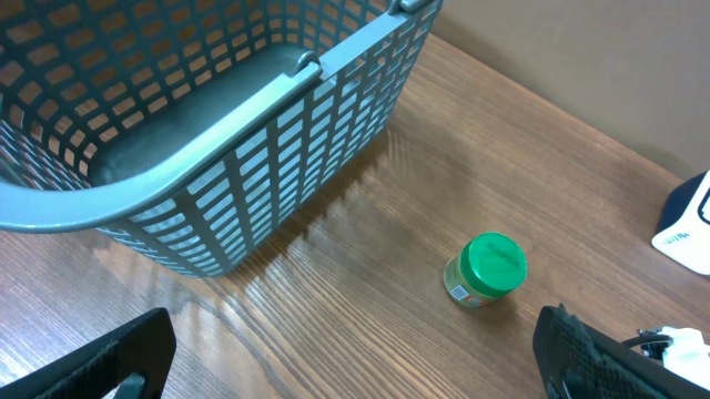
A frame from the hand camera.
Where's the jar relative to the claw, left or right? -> For the jar, it's right.
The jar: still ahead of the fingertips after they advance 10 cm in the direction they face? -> yes
